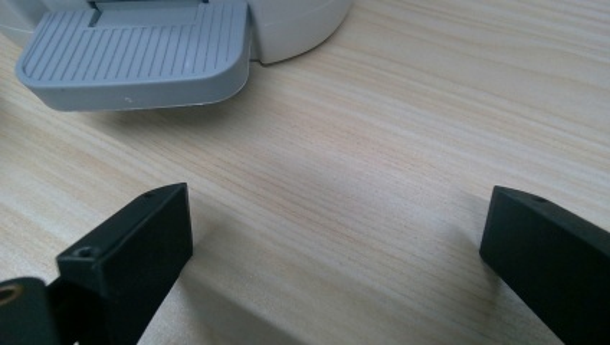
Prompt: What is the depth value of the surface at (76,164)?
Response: 11.3 cm.

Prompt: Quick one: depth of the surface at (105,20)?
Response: 10.4 cm.

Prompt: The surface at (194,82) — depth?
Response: 9.1 cm.

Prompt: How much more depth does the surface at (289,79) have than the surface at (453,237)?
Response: 3.0 cm.

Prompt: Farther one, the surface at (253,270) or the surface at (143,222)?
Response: The surface at (253,270).

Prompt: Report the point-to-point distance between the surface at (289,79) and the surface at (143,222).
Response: 8.8 cm.

